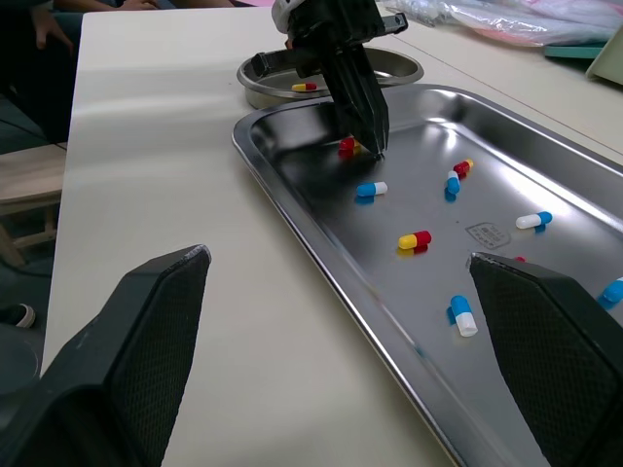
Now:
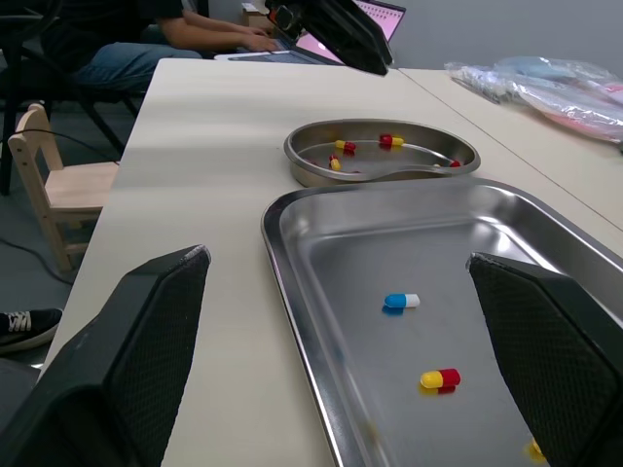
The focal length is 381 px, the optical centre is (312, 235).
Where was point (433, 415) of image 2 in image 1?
[413, 267]
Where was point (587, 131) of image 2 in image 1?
[515, 41]
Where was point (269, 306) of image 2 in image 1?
[254, 213]
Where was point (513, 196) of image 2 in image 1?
[456, 95]
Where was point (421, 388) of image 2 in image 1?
[399, 250]
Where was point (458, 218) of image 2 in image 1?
[409, 122]
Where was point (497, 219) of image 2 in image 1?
[444, 118]
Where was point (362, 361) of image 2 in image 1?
[346, 238]
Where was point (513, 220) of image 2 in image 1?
[458, 116]
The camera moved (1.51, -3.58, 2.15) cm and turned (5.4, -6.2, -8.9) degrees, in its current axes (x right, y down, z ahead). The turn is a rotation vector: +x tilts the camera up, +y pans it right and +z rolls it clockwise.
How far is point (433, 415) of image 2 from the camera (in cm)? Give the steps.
Same point in image 1: (413, 267)
Lens distortion: small
Corrected for the turn = (413, 267) rotated by (-5.4, 6.2, 8.9) degrees = (451, 325)
Disparity in y = 325 - 415 = -90 px
Pixels from centre = 325 - 235 = 90 px
Depth = (focal length * move down - pixels from centre * move ahead) / disparity = (381 * (-3.58) - 90 * 2.15) / (-90) = (-1363.98 - 193.5) / (-90) = -1557.48 / (-90) = 17.3 cm
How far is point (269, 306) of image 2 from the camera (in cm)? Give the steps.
Same point in image 1: (254, 213)
Lens distortion: small
Corrected for the turn = (254, 213) rotated by (-5.4, 6.2, 8.9) degrees = (297, 243)
Disparity in y = 243 - 306 = -63 px
Pixels from centre = 243 - 235 = 8 px
Depth = (focal length * move down - pixels from centre * move ahead) / disparity = (381 * (-3.58) - 8 * 2.15) / (-63) = (-1363.98 - 17.2) / (-63) = -1381.18 / (-63) = 21.9 cm
